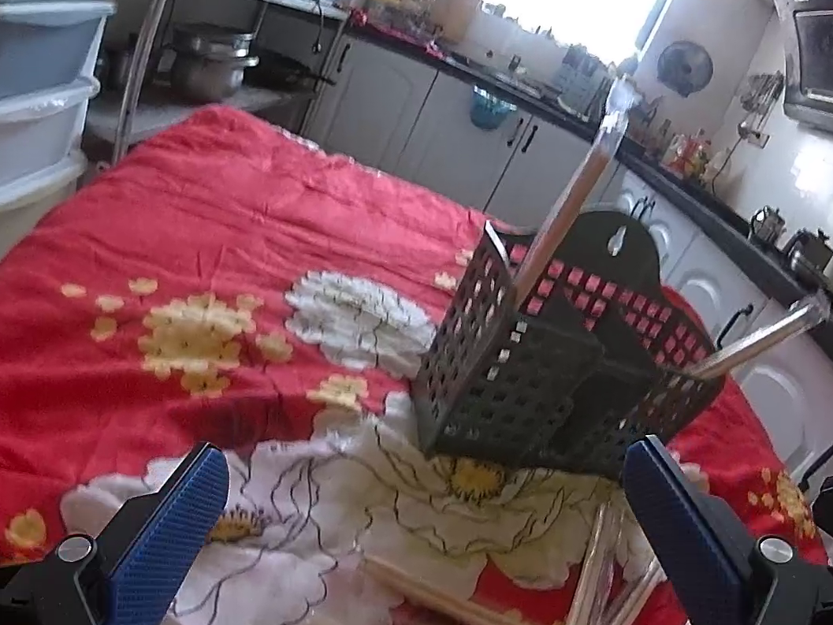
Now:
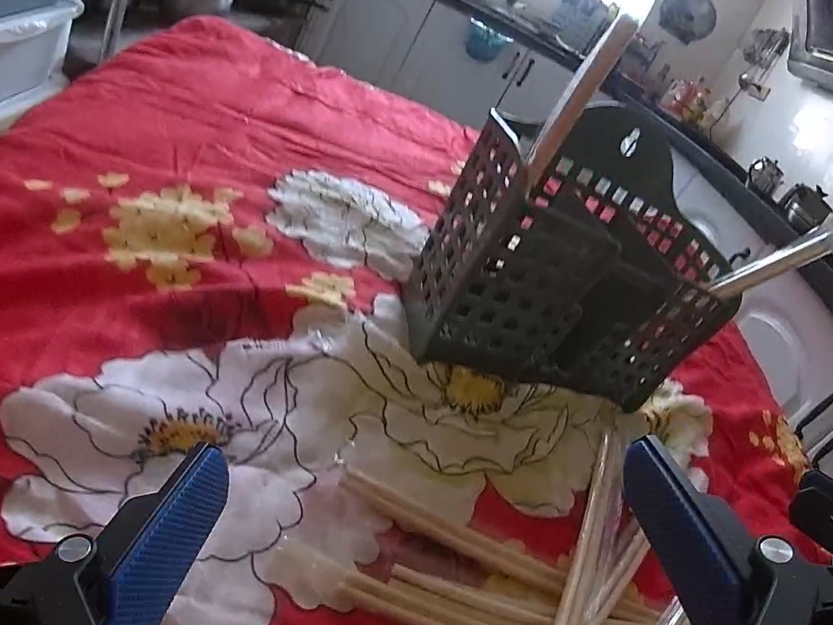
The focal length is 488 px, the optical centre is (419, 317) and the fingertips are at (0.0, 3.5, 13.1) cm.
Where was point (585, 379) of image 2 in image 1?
[581, 462]
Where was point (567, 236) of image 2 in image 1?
[555, 340]
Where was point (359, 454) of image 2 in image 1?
[374, 541]
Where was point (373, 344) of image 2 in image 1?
[385, 443]
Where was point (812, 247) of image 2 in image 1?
[794, 323]
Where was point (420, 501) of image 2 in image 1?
[427, 580]
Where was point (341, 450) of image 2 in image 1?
[358, 537]
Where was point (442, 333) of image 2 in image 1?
[447, 429]
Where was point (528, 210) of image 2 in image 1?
[521, 319]
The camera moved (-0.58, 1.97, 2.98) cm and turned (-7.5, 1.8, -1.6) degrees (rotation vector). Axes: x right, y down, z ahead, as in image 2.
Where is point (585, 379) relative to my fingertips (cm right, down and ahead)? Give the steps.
In image 1: (581, 462)
Lens distortion: too large to triangulate
Depth by eye ≈ 27.9 cm
Right of the camera ≈ 10.0 cm
Down from the camera ≈ 3.7 cm
From the fingertips = (right, down, depth) − fingertips = (10.0, 3.7, 27.9) − (0.0, 3.5, 13.1) = (10.0, 0.2, 14.8) cm
Between the fingers? no
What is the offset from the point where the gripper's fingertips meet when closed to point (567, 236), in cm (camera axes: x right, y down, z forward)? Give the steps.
In image 1: (555, 340)
Lens distortion: too large to triangulate
Depth by eye ≈ 20.8 cm
Right of the camera ≈ 6.6 cm
Down from the camera ≈ -3.6 cm
From the fingertips = (right, down, depth) − fingertips = (6.6, -3.6, 20.8) − (0.0, 3.5, 13.1) = (6.6, -7.1, 7.7) cm
Between the fingers? no
